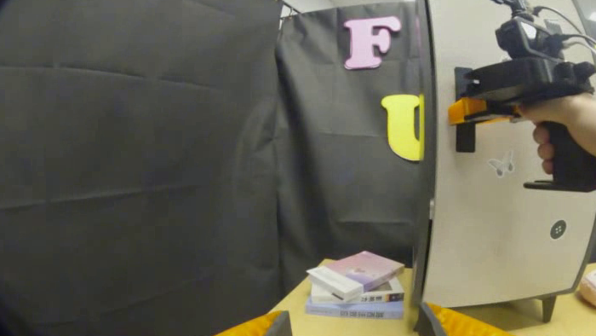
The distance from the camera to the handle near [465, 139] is 378 mm.
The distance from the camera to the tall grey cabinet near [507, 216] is 365 mm.
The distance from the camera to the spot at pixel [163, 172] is 778 mm.
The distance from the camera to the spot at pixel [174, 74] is 785 mm.
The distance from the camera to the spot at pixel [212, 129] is 936 mm.
